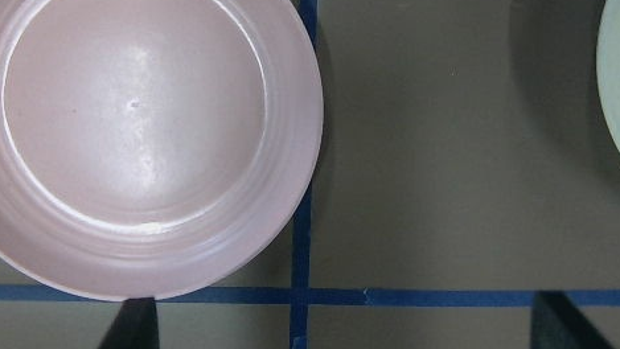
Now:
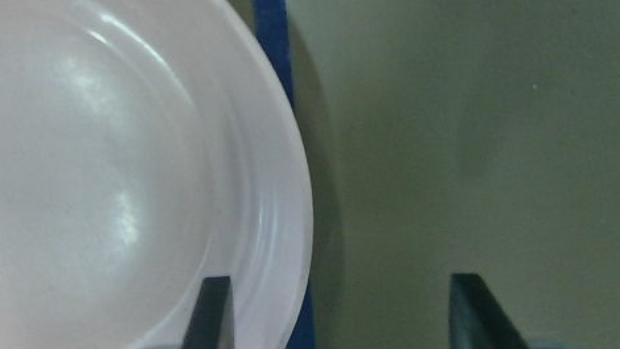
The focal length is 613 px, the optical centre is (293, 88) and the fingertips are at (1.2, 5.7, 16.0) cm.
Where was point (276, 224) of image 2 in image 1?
[300, 137]
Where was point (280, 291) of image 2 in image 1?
[297, 179]
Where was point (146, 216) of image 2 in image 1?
[219, 129]
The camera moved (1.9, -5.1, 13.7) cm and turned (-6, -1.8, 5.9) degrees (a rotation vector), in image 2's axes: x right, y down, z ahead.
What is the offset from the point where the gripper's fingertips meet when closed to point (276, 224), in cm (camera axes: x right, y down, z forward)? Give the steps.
Match in image 1: (300, 137)
Lens distortion: small
With the camera's turn undone = (300, 137) rotated by (6, 1.8, -5.9) degrees = (321, 71)
Disparity in y = 71 - 224 = -153 px
Pixels from centre = 71 - 88 = -17 px
Depth = (focal length * move down - pixels from centre * move ahead) / disparity = (613 * (-5.1) - (-17) * 13.7) / (-153) = (-3126.3 - (-232.9)) / (-153) = -2893.4 / (-153) = 18.9 cm
Right of the camera = (x - centre x) * depth / focal length = (276 - 293) * 18.9 / 613 = -0.5 cm
Down from the camera = (y - centre y) * depth / focal length = (224 - 88) * 18.9 / 613 = 4.2 cm
Offset = (right, down, depth) - fingertips = (-0.5, 4.2, 18.9) - (1.2, 5.7, 16.0) = (-1.7, -1.5, 2.9) cm
Is that point where the fingertips would close? no
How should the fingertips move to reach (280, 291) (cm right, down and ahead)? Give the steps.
Match in image 1: (297, 179)
Lens distortion: small
With the camera's turn undone = (297, 179) rotated by (6, 1.8, -5.9) degrees = (322, 112)
Disparity in y = 112 - 291 = -179 px
Pixels from centre = 112 - 88 = 24 px
Depth = (focal length * move down - pixels from centre * move ahead) / disparity = (613 * (-5.1) - 24 * 13.7) / (-179) = (-3126.3 - 328.8) / (-179) = -3455.1 / (-179) = 19.3 cm
Right of the camera = (x - centre x) * depth / focal length = (280 - 293) * 19.3 / 613 = -0.4 cm
Down from the camera = (y - centre y) * depth / focal length = (291 - 88) * 19.3 / 613 = 6.4 cm
Offset = (right, down, depth) - fingertips = (-0.4, 6.4, 19.3) - (1.2, 5.7, 16.0) = (-1.6, 0.7, 3.3) cm
Is that point where the fingertips would close? no
